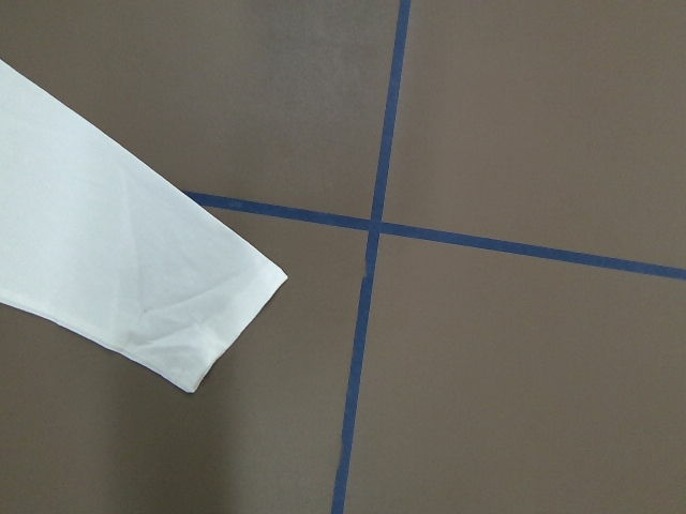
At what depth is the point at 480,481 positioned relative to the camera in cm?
41.7

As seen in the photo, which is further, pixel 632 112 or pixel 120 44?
pixel 632 112

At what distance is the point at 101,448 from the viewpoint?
0.388 metres

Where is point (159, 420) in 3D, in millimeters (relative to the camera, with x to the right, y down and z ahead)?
(-147, 132, 395)

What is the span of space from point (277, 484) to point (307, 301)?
14.9cm

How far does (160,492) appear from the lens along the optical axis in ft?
1.277

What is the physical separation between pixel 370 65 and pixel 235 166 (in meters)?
0.151

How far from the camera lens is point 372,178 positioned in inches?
17.05

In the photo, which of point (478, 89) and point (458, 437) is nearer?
point (458, 437)

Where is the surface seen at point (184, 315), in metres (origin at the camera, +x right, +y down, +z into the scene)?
(-0.130, 0.049, 0.403)

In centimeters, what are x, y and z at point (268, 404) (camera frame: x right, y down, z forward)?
(-6.2, 12.2, 40.5)

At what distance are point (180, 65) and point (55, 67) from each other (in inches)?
4.02

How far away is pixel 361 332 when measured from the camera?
0.419 metres

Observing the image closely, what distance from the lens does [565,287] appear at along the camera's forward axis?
0.442 m

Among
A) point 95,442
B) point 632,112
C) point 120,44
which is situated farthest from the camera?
point 632,112

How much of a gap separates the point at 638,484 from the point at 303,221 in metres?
0.372

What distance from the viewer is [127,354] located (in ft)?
1.298

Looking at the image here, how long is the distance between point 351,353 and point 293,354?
48 millimetres

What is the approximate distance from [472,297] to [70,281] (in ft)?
1.095

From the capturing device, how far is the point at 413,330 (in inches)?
16.68

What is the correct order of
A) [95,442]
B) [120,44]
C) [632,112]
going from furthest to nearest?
[632,112] > [120,44] > [95,442]

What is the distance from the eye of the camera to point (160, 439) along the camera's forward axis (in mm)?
393

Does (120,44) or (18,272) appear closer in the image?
(18,272)
